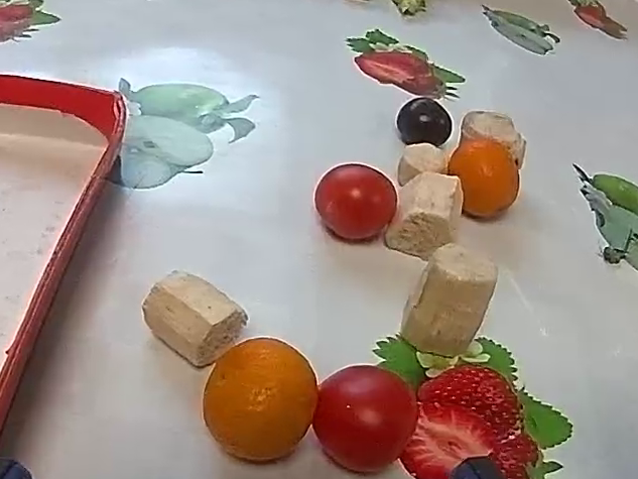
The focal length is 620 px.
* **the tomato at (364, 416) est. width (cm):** 3.1
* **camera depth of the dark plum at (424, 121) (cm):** 29.7
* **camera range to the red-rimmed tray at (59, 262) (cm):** 20.2
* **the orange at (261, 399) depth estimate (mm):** 169
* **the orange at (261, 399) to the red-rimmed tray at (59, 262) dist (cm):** 8.4
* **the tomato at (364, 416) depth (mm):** 174
